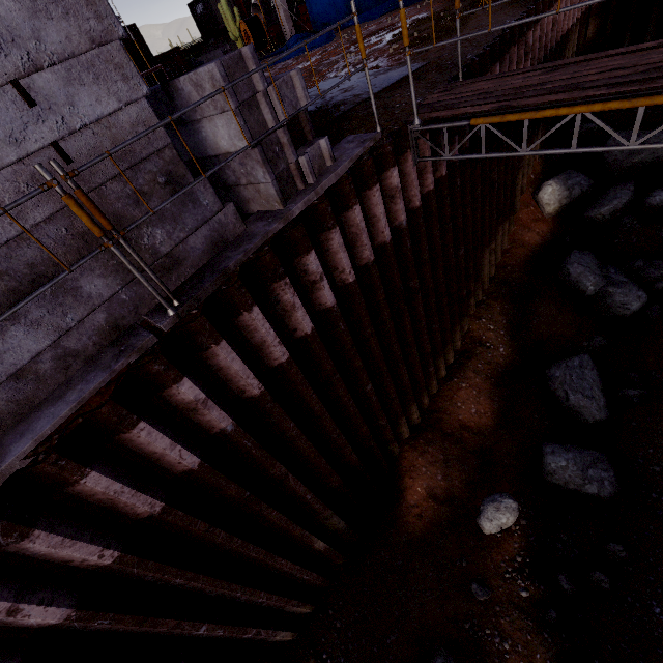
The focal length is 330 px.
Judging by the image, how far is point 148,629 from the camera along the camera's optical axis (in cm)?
361

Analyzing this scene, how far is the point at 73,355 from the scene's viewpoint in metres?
2.99

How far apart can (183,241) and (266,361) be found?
1600 millimetres

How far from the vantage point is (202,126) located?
12.0ft

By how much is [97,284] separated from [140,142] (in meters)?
1.32

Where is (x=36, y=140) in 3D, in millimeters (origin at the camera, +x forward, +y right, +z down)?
(2455, -2183, -1416)

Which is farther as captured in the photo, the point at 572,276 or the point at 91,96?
the point at 572,276

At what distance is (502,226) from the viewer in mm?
9641

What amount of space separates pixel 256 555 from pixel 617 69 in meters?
7.41

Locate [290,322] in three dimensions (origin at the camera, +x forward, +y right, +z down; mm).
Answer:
(4117, -508, -109)

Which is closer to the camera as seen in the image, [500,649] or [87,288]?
[87,288]

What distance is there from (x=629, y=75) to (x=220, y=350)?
507 centimetres

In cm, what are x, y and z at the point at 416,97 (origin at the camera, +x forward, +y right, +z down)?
(545, 141, -384)

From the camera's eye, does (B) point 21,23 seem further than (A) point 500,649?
No

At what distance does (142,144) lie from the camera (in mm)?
2967

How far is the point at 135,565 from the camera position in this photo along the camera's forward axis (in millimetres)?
3234

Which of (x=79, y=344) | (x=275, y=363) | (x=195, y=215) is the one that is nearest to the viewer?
(x=79, y=344)

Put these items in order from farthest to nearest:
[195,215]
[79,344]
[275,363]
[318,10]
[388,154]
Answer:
[318,10], [388,154], [275,363], [195,215], [79,344]

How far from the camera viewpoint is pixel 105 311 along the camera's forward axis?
10.1 ft

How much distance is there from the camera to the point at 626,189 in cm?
898

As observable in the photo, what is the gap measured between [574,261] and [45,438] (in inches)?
411

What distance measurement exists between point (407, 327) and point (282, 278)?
3.48 m

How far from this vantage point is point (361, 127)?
5.30m
